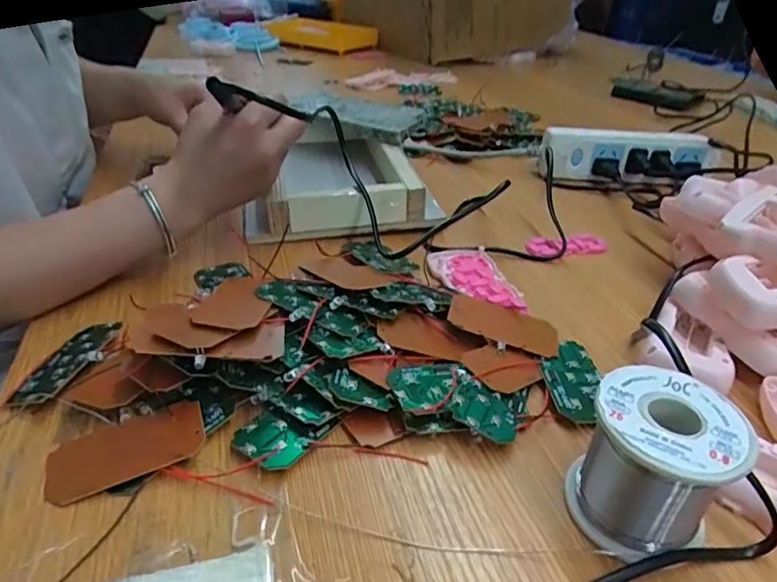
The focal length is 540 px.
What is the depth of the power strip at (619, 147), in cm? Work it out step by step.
Endpoints: (540, 152), (717, 161)
Actual span ~ 20.2 cm
Apparent span = sqrt((717 - 540)**2 + (161 - 152)**2) = 177 px
Distance from the camera = focal length * actual span / apparent span = 540 * 20.2 / 177 = 61.6 cm
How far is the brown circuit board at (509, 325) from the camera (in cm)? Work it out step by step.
Endpoints: (450, 307), (558, 343)
Actual span ~ 7.7 cm
Apparent span = sqrt((558 - 450)**2 + (343 - 307)**2) = 114 px
Distance from the camera = focal length * actual span / apparent span = 540 * 7.7 / 114 = 36.5 cm
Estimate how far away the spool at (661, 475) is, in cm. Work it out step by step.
Endpoints: (698, 380), (611, 554)
Actual span ~ 8.9 cm
Apparent span = sqrt((698 - 611)**2 + (554 - 380)**2) = 195 px
Distance from the camera = focal length * actual span / apparent span = 540 * 8.9 / 195 = 24.6 cm
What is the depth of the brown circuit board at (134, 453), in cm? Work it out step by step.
Endpoints: (44, 481), (202, 420)
Actual span ~ 8.5 cm
Apparent span = sqrt((202 - 44)**2 + (481 - 420)**2) = 169 px
Distance from the camera = focal length * actual span / apparent span = 540 * 8.5 / 169 = 27.2 cm
